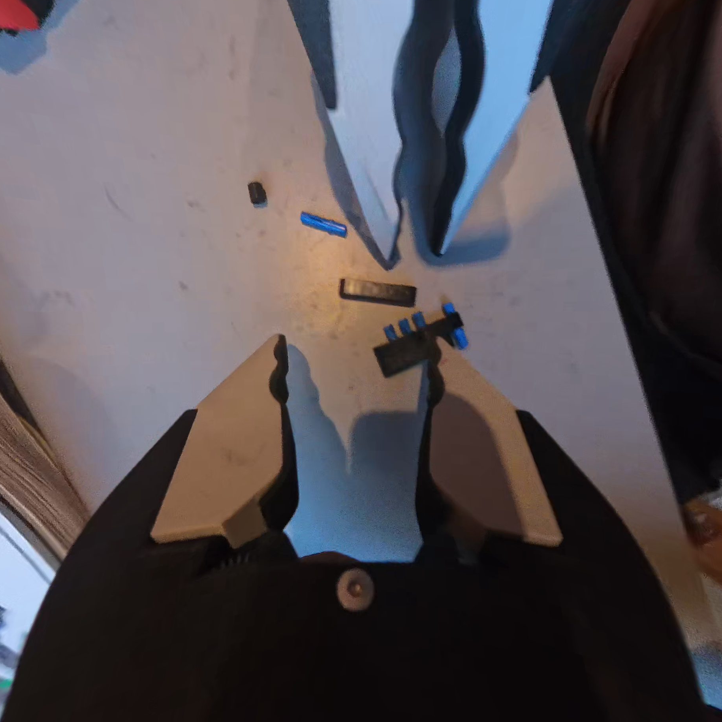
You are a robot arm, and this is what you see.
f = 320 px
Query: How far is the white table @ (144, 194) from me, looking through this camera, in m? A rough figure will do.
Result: Estimated at 0.17 m.
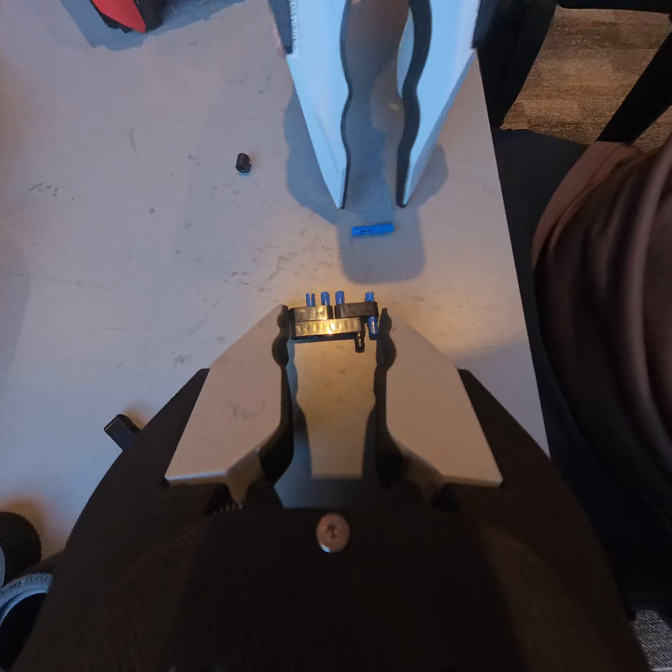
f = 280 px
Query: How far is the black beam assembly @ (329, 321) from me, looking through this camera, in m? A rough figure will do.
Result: Estimated at 0.15 m.
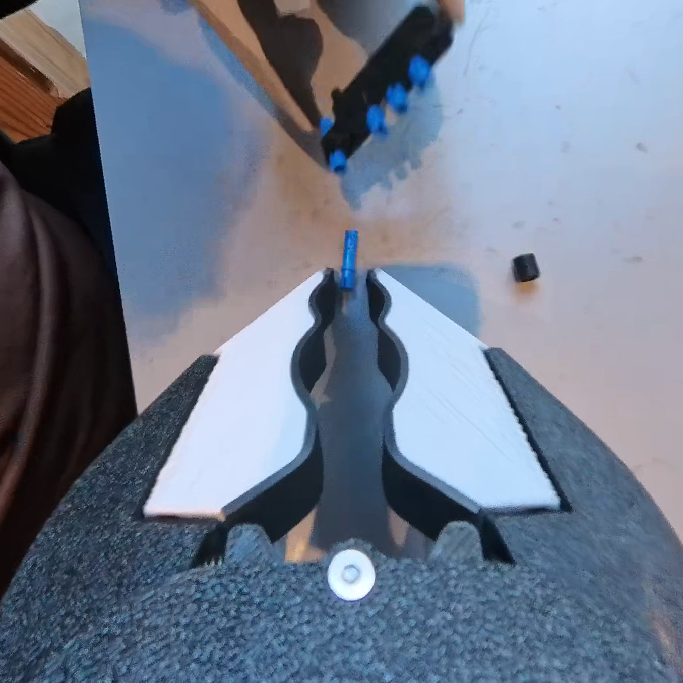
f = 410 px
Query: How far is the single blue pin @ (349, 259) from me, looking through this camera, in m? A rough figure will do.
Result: Estimated at 0.15 m.
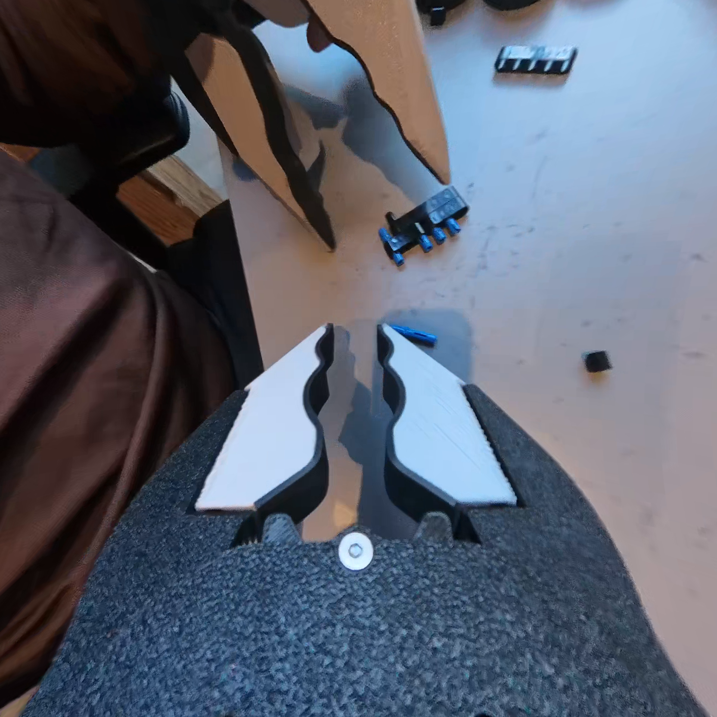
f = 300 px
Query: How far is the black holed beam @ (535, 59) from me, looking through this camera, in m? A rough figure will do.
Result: Estimated at 0.16 m.
